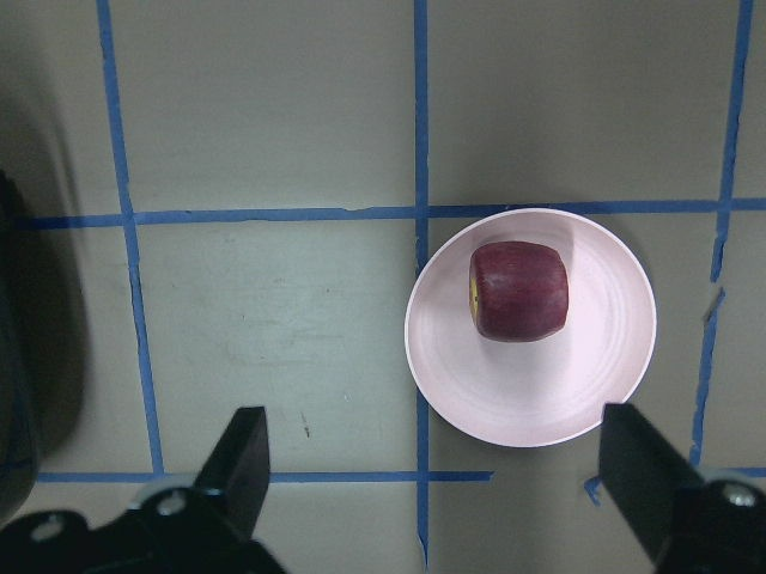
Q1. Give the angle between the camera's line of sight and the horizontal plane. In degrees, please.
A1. 76

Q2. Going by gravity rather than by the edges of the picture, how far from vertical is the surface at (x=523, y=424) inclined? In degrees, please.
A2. 49

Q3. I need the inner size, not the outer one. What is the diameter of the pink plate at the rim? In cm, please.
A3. 19.0

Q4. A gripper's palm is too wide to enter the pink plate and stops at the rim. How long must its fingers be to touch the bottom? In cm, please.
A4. 2.5

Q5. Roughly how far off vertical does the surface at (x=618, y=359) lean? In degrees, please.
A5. 53

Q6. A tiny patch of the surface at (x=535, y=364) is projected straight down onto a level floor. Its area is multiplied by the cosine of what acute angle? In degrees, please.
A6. 1

